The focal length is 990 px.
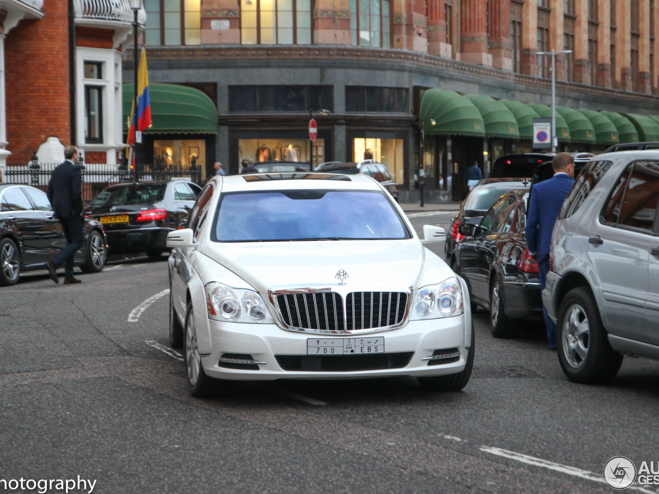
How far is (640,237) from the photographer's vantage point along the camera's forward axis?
22.4 ft

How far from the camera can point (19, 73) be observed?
28131 mm

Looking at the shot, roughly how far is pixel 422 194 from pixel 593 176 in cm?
3632

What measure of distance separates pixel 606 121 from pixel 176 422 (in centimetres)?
6101

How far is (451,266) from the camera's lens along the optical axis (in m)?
13.1

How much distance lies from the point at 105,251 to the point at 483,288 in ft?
31.0

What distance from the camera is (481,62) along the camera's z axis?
53007 mm

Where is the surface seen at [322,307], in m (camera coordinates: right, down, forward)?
(-0.04, 0.39, 6.39)

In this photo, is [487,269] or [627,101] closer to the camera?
[487,269]

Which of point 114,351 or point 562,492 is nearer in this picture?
point 562,492

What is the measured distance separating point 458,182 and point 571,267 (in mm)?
44208

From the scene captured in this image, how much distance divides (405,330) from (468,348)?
1.93 feet

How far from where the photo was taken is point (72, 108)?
83.0 ft

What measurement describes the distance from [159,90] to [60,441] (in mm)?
38508

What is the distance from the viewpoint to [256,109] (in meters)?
45.2

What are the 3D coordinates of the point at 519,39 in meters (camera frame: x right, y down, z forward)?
(11.06, -12.11, 58.11)

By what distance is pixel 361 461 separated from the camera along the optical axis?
5182 mm

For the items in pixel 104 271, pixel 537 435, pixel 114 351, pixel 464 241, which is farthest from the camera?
pixel 104 271

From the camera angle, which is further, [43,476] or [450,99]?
[450,99]

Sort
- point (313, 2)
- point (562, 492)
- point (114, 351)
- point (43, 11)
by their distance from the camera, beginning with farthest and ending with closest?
point (313, 2) > point (43, 11) > point (114, 351) > point (562, 492)

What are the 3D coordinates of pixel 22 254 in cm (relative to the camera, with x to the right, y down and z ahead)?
(-488, 12, 1573)

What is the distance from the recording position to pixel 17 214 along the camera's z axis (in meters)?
15.7

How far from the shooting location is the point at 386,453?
5.34 metres
